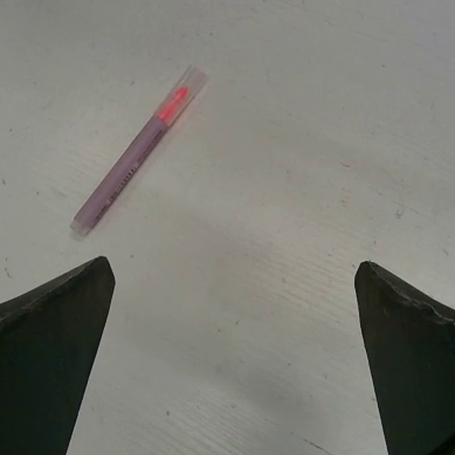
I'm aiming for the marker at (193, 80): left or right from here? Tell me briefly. Left for the marker at (193, 80).
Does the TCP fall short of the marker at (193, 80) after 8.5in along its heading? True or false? False
